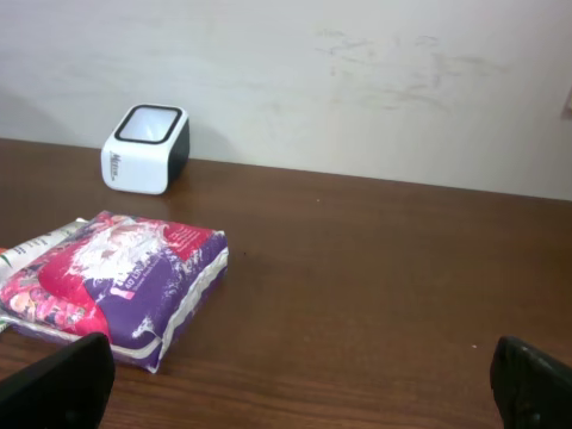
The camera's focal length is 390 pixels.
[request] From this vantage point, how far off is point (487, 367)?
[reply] Estimated at 30.5 cm.
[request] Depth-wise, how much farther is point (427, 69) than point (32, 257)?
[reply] Around 21.0 cm, I think.
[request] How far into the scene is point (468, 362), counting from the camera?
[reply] The camera is 30.7 cm from point (468, 362).
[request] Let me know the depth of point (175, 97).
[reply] Estimated at 60.0 cm.
